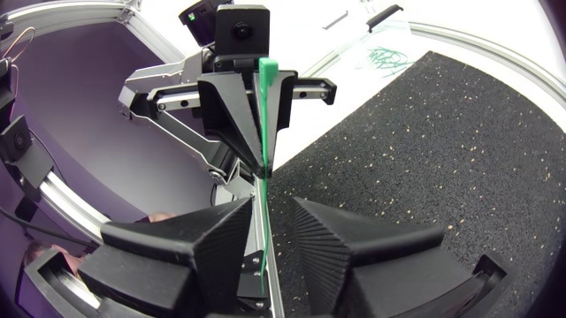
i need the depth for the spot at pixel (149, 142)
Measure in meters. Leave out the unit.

1.449

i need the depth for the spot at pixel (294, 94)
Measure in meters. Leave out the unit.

0.166

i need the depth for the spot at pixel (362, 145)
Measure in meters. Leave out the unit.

0.378

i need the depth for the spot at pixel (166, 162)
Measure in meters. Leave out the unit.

1.499

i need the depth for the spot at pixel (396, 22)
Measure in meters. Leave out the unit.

0.356

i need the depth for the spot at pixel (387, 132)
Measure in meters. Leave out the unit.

0.349

